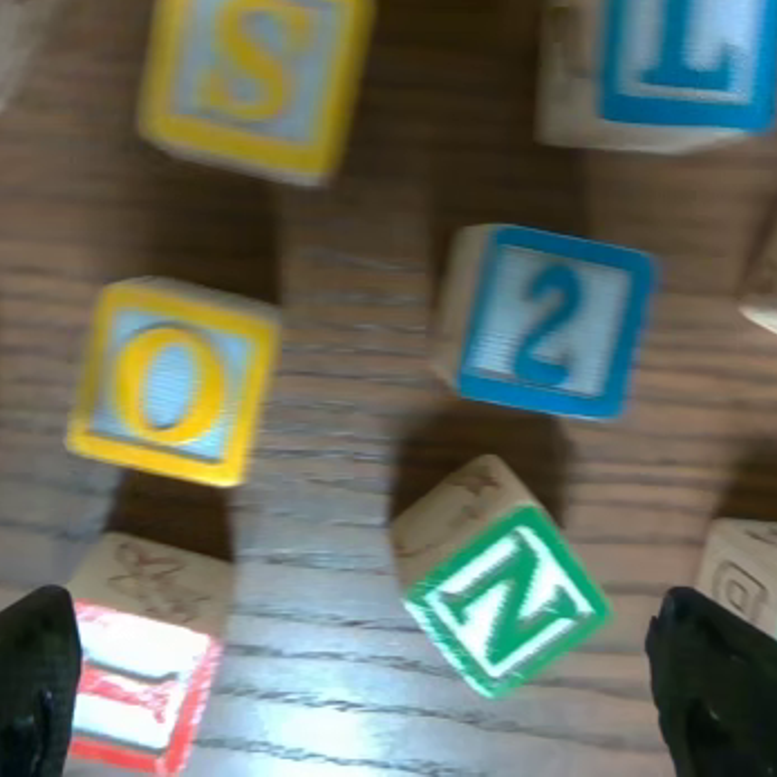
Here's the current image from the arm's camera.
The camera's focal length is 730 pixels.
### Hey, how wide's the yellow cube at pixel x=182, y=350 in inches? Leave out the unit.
1.2

